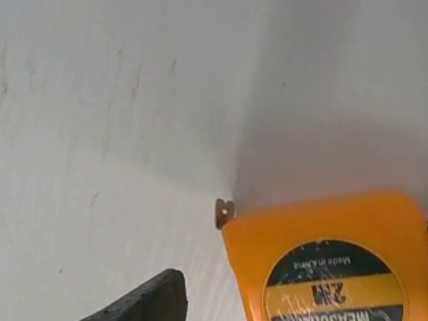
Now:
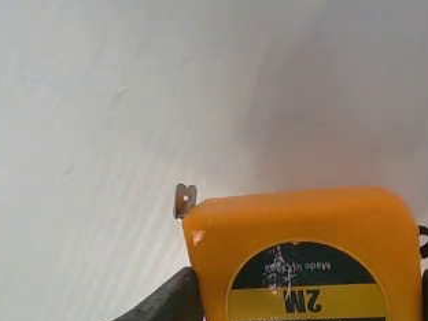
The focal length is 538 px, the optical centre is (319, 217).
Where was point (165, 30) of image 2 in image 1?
[122, 134]
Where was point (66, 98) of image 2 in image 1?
[48, 205]
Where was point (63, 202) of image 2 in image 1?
[61, 297]
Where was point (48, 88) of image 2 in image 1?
[32, 198]
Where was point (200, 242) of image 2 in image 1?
moved
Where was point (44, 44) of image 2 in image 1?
[22, 160]
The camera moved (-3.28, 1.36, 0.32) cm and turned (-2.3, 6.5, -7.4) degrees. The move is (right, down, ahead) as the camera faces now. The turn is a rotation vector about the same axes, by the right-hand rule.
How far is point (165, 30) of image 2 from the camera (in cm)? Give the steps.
In image 1: (122, 134)
Lens distortion: small
Corrected for the turn = (122, 134) rotated by (2.3, -6.5, 7.4) degrees = (62, 77)
Shift in x = 62 − 165 = -103 px
Pixels from centre = 62 − 319 = -257 px
Depth = (focal length × move right − pixels from centre × move ahead) / shift = (538 × (-3.28) − (-257) × 0.32) / (-103) = (-1764.64 − (-82.24)) / (-103) = -1682.4 / (-103) = 16.3 cm
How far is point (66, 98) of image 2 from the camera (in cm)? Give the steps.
In image 1: (48, 205)
Lens distortion: small
Corrected for the turn = (48, 205) rotated by (2.3, -6.5, 7.4) degrees = (-29, 140)
Shift in x = -29 − 66 = -95 px
Pixels from centre = -29 − 319 = -348 px
Depth = (focal length × move right − pixels from centre × move ahead) / shift = (538 × (-3.28) − (-348) × 0.32) / (-95) = (-1764.64 − (-111.36)) / (-95) = -1653.28 / (-95) = 17.4 cm
